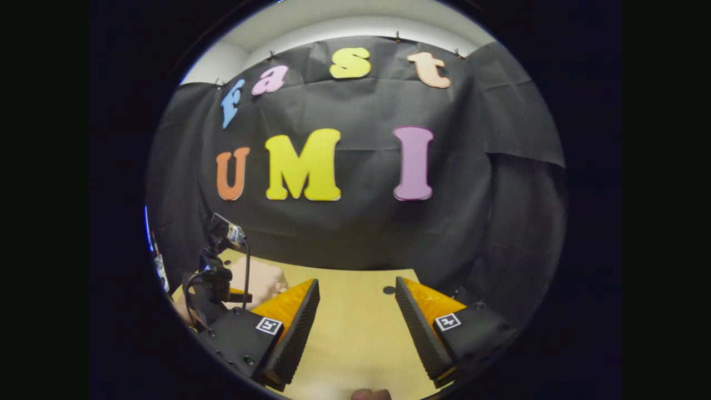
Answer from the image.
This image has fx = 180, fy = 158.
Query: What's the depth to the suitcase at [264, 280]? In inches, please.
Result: About 20.8 in
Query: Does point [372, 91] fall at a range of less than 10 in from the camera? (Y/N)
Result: N
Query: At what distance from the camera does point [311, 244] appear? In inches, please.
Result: About 30.9 in
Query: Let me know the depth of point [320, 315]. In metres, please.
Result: About 0.536 m
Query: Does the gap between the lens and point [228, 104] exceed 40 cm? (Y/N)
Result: Y
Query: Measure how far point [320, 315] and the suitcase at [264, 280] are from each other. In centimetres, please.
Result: About 23.5 cm
